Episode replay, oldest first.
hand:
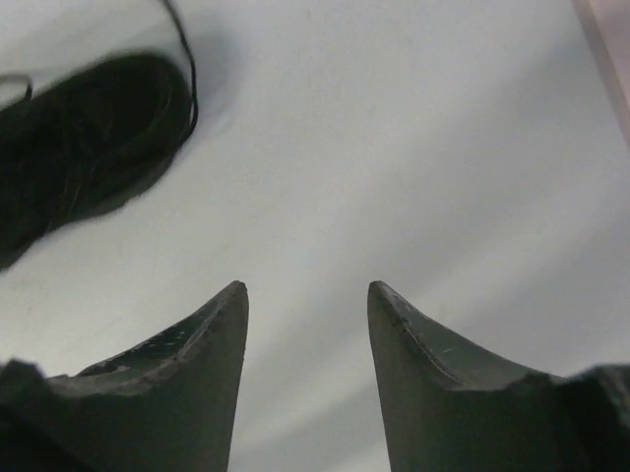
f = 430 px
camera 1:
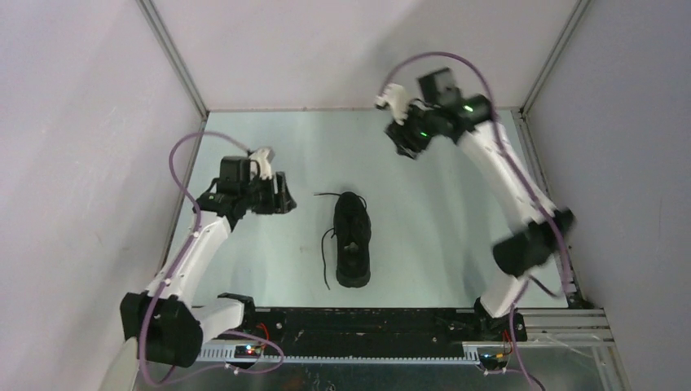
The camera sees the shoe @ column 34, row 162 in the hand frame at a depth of 11 inches.
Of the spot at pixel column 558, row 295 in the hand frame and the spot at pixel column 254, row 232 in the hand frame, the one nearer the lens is the spot at pixel column 254, row 232 in the hand frame.
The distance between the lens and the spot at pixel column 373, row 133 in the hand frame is 16 inches.
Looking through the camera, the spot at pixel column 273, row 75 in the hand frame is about 15 inches away.
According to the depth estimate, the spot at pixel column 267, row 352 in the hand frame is 17 inches from the camera.
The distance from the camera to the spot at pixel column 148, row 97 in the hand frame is 12 inches.
